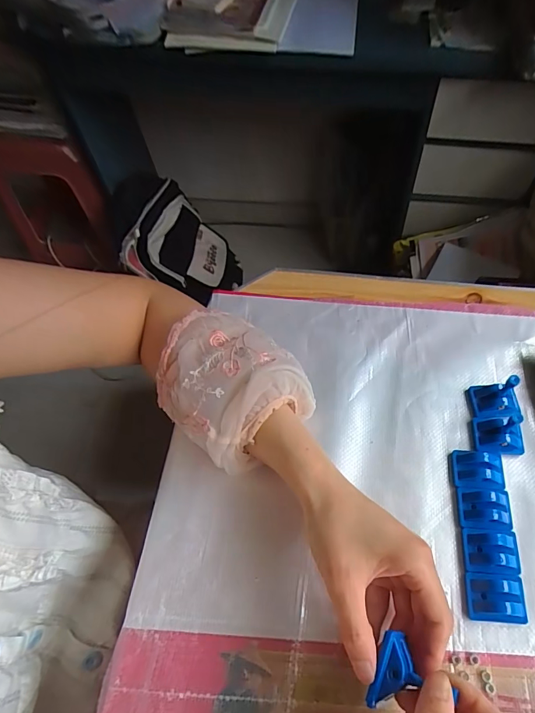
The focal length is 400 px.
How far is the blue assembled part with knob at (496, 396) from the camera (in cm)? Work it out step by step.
Edge pixels: (465, 396), (516, 396)
Real size: about 4.7 cm
Size in the image = 516 - 465 = 51 px
Distance from the camera = focal length * real size / size in the image = 400 * 4.7 / 51 = 36.9 cm
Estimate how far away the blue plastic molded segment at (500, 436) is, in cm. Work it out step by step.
Edge pixels: (470, 436), (522, 436)
Real size: about 4.7 cm
Size in the image = 522 - 470 = 52 px
Distance from the camera = focal length * real size / size in the image = 400 * 4.7 / 52 = 36.2 cm
